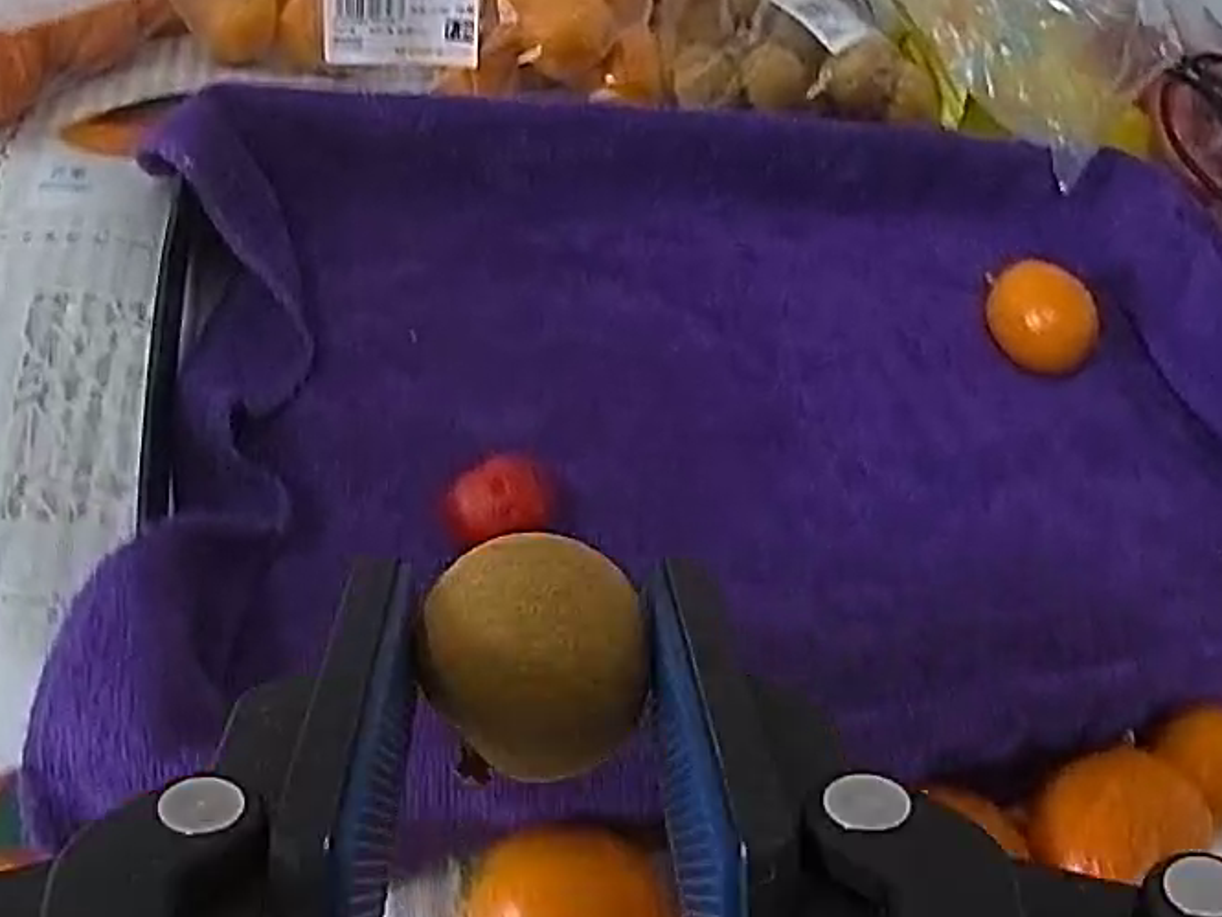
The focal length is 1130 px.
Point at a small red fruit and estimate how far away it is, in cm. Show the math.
Location: (497, 498)
Endpoints: (441, 509), (556, 484)
Size in pixels = √((556 - 441)² + (509 - 484)²) = 118 px
Actual size ≈ 2.5 cm
Distance = focal length · actual size / size in pixels = 1130 · 2.5 / 118 = 23.9 cm
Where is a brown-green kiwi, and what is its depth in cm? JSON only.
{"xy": [533, 682], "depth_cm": 10.5}
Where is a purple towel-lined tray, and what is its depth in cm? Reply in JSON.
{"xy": [732, 315], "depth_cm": 32.3}
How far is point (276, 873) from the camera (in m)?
0.070
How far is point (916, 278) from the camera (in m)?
0.351
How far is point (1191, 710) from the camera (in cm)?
21.2
